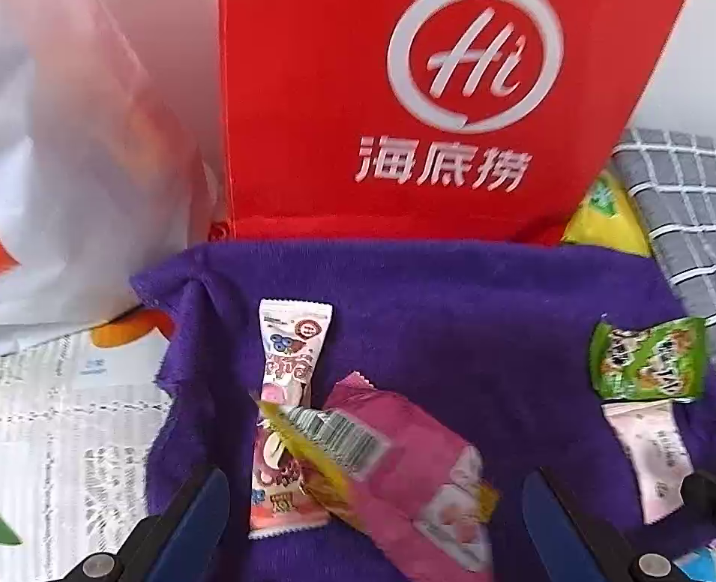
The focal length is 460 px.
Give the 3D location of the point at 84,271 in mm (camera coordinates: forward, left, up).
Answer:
(199, 134, 14)

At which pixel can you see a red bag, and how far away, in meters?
(444, 54), 0.184 meters

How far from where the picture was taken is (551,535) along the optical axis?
8.5 centimetres

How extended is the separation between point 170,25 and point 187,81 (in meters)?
0.043

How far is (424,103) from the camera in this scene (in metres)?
0.204

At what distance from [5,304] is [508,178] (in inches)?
10.86

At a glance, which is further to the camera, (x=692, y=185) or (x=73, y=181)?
(x=692, y=185)

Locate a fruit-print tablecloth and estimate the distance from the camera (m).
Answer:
[10,430], 0.192 m

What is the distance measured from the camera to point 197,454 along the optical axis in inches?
6.75

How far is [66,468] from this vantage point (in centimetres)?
18.7

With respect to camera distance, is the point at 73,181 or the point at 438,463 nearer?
the point at 438,463

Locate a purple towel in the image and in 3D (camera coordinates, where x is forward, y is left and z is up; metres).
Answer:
(459, 309), at (0.283, -0.063, -0.011)

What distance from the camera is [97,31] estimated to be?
16.1cm

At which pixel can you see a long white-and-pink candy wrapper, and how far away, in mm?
(289, 364), 215 mm

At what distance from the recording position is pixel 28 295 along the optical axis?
184mm

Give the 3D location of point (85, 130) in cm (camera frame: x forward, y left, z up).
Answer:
(16.1, 11.3, 7.0)

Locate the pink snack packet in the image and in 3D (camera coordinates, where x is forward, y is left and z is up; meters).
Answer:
[414, 490], at (0.139, -0.018, -0.064)

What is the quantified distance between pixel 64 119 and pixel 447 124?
17.3 centimetres

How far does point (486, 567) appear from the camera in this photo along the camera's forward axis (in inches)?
5.08

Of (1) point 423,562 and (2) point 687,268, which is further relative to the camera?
(2) point 687,268

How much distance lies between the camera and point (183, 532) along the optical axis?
80 millimetres

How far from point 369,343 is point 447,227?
0.275 ft
